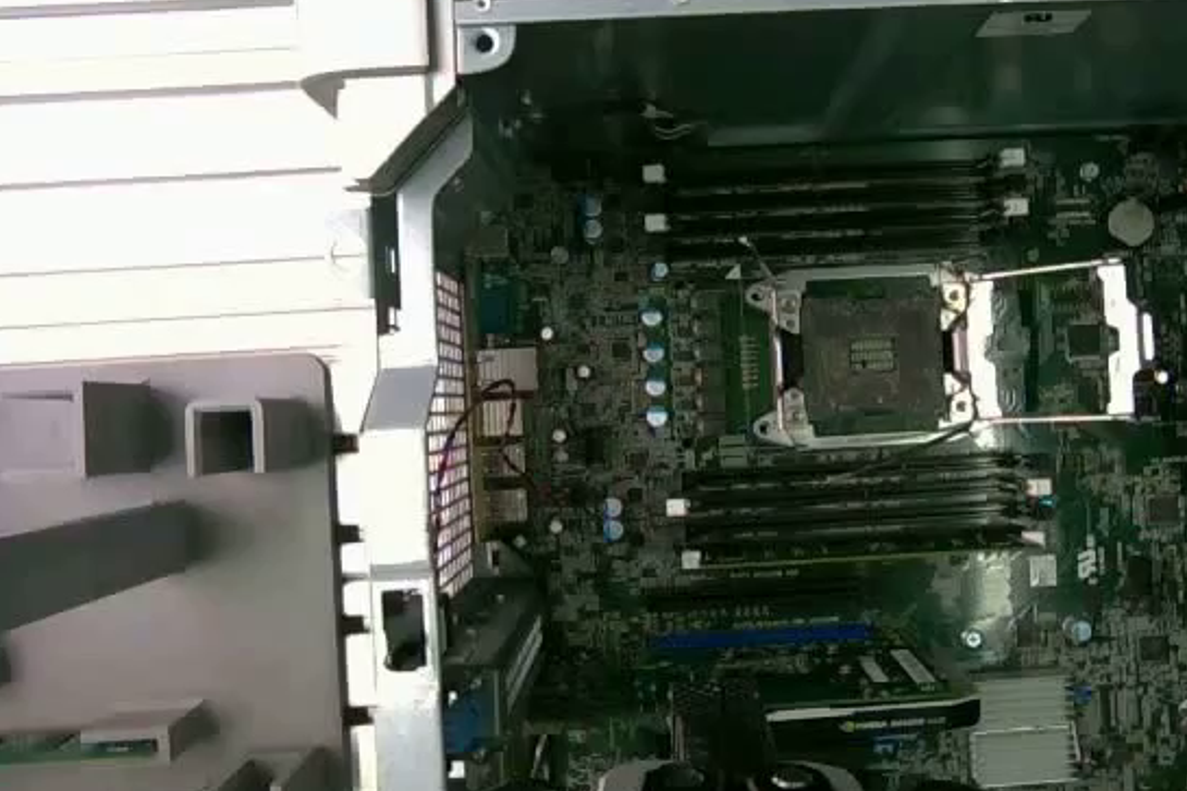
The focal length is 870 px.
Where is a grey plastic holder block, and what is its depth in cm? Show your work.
Location: (260, 434)
Edges: (187, 439), (311, 434)
Size in pixels = sqrt((311 - 187)**2 + (439 - 434)**2) = 124 px
Real size ~ 5.0 cm
Distance from the camera = focal length * real size / size in pixels = 870 * 5.0 / 124 = 35.1 cm
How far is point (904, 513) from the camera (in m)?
0.361
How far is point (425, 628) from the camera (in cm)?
21.1
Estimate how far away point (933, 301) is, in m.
0.361
